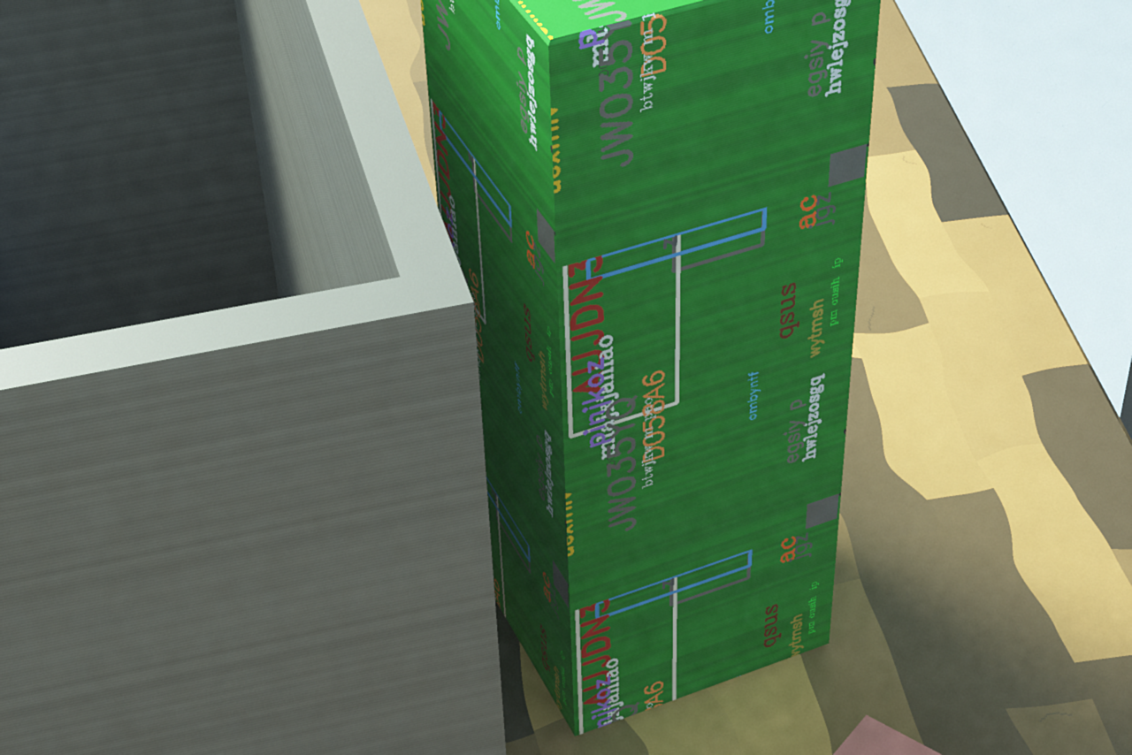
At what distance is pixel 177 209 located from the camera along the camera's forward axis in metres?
0.629

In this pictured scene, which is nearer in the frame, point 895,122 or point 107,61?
point 107,61

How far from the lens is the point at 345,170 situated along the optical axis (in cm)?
36.4

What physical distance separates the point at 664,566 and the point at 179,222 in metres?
0.216

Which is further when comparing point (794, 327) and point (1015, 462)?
point (1015, 462)

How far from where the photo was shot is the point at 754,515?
50.2 cm

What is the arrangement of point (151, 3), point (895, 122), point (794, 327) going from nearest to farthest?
1. point (794, 327)
2. point (151, 3)
3. point (895, 122)

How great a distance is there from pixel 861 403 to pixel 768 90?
8.40 inches

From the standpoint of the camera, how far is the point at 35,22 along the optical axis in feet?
1.896

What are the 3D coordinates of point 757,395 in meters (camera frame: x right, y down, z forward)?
(0.044, 0.004, 0.476)

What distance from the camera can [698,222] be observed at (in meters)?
0.436

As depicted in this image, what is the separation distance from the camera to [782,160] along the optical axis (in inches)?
17.16

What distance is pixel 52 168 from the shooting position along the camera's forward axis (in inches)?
23.95

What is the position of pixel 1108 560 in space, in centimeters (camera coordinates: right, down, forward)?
(14.9, 5.0, 56.7)

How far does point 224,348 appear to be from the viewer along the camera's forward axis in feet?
0.983

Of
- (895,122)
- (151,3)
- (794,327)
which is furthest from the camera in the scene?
(895,122)

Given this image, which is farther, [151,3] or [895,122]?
[895,122]

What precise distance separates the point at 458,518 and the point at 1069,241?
1.699 m

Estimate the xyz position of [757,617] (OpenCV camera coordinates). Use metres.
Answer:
(0.049, 0.061, 0.526)

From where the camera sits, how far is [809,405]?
48.6 centimetres

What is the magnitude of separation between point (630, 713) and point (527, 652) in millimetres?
34

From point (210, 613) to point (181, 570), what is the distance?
11 mm

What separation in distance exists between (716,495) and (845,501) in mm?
106
